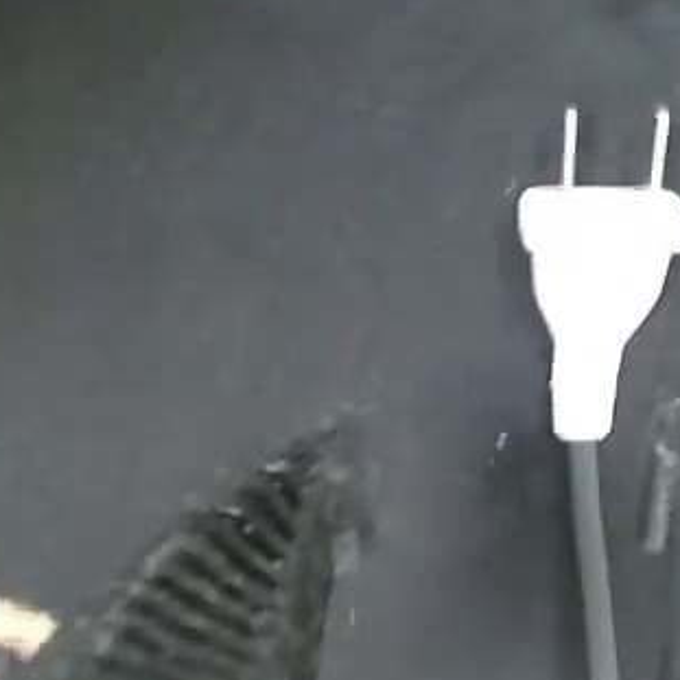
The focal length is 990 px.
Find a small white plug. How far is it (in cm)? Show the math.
Position in the image: (602, 241)
Edges: (535, 282), (670, 259)
Size in pixels = sqrt((670 - 535)**2 + (282 - 259)**2) = 137 px
Physical size ~ 2.1 cm
Distance from the camera = focal length * physical size / size in pixels = 990 * 2.1 / 137 = 15.2 cm
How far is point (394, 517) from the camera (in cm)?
16.7
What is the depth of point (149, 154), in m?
0.144
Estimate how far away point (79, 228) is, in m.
0.147
